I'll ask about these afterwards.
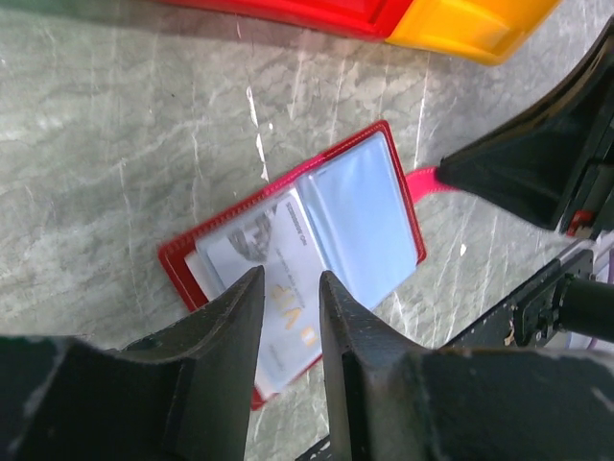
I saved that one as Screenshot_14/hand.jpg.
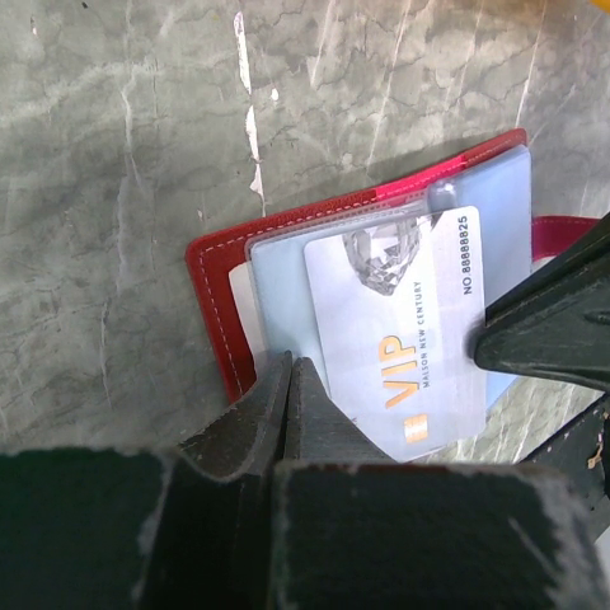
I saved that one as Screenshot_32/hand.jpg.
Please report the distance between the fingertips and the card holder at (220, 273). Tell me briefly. The gap between the jaw tips and the card holder at (220, 273) is about 3.6 centimeters.
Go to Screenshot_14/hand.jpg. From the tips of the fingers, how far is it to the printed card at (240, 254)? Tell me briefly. The straight-line distance between the gripper tips and the printed card at (240, 254) is 4.5 centimeters.
